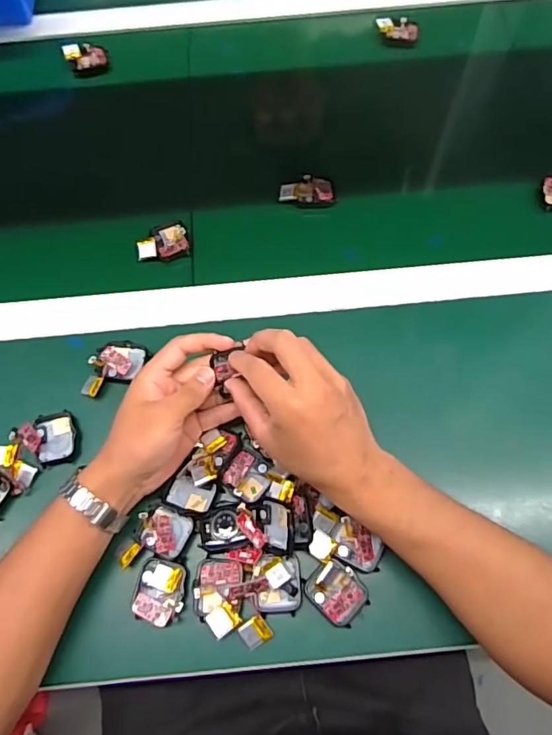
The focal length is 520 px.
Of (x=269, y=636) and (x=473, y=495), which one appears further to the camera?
(x=473, y=495)

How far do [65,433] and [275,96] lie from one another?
975mm

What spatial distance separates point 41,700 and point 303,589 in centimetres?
84.6

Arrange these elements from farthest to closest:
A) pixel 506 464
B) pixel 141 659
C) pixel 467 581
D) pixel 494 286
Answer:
1. pixel 494 286
2. pixel 506 464
3. pixel 141 659
4. pixel 467 581

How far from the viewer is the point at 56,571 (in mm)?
374

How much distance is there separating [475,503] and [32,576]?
1.138 ft

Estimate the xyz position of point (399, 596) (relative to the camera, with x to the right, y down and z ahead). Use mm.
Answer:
(96, 179, 408)

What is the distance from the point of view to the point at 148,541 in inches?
16.62

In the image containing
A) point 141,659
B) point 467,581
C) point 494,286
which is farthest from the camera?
point 494,286

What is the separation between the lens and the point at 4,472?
17.19 inches

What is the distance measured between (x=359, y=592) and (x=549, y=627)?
0.420 feet

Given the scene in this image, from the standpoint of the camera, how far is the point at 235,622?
0.393 meters

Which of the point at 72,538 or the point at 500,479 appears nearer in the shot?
the point at 72,538

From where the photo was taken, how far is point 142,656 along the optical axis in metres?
0.405

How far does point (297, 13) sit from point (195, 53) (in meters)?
0.161

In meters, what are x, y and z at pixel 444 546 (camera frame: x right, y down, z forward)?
(0.117, 0.124, 0.363)

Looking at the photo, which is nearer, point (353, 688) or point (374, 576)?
point (374, 576)

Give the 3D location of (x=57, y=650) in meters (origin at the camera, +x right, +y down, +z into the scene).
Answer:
(-0.163, 0.212, 0.392)

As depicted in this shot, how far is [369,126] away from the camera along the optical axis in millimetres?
1135

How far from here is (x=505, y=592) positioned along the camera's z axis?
13.78 inches

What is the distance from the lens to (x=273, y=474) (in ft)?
1.401

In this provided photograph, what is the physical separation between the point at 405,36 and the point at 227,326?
442 mm

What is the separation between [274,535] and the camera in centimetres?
42.2
